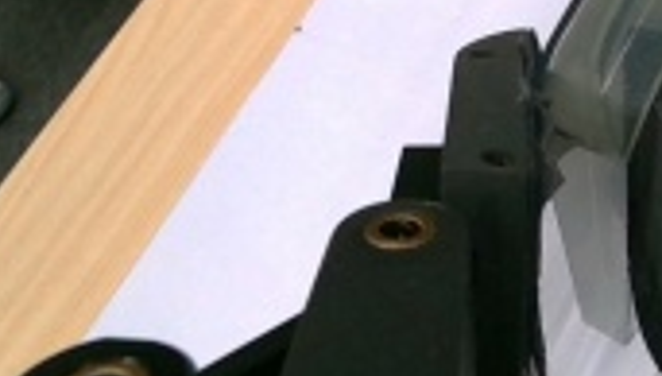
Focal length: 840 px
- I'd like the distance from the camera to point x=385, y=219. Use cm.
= 7.8
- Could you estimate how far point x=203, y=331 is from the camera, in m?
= 0.290
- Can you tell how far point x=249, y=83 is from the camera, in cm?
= 35.3
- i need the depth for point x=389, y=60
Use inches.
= 11.8
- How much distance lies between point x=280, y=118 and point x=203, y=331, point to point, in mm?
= 76
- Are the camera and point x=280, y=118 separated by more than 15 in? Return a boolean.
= false
